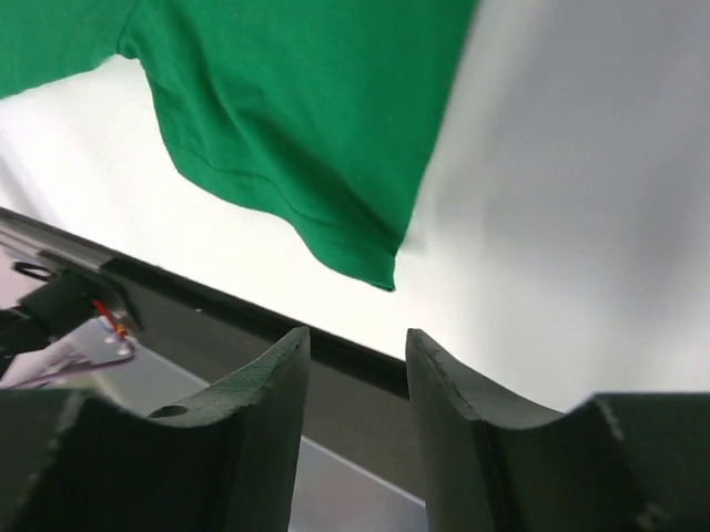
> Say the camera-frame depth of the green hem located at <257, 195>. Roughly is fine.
9 in
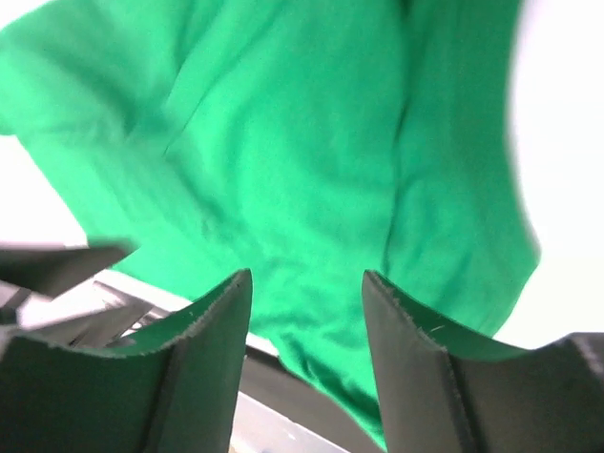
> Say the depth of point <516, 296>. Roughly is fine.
8 in
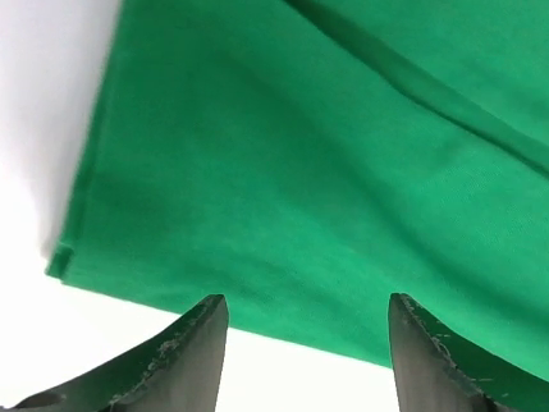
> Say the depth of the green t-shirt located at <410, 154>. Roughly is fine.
7 in
